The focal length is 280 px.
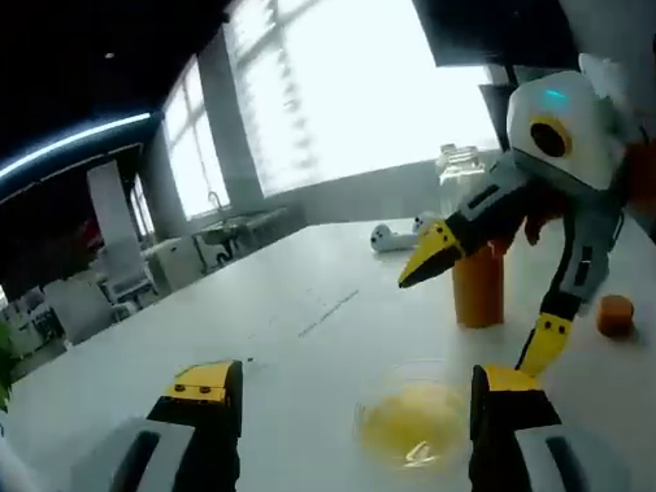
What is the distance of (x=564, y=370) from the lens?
0.551ft

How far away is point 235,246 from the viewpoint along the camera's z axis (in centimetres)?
220.7

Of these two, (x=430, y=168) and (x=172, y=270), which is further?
(x=172, y=270)

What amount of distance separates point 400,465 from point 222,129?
256.0 centimetres

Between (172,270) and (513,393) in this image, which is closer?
(513,393)

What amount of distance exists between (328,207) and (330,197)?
0.066 metres

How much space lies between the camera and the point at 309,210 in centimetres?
181.7

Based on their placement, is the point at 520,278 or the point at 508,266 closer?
the point at 520,278

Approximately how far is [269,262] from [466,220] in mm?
713

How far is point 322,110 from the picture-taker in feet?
4.824

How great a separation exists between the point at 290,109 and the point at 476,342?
5.698 ft

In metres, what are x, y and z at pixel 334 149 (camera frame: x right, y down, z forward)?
(0.032, -0.556, 1.524)

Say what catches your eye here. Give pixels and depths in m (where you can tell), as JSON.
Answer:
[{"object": "clear Petri dish", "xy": [415, 422]}, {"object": "white table", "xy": [302, 378], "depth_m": 0.300}, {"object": "orange bottle", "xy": [478, 286], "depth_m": 0.271}]

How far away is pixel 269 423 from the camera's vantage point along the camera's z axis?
23.8 centimetres

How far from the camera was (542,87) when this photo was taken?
9.6 cm

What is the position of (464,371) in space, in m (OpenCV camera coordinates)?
(0.136, 0.128, 0.232)

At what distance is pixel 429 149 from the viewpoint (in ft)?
3.830

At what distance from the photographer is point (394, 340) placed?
0.323 meters
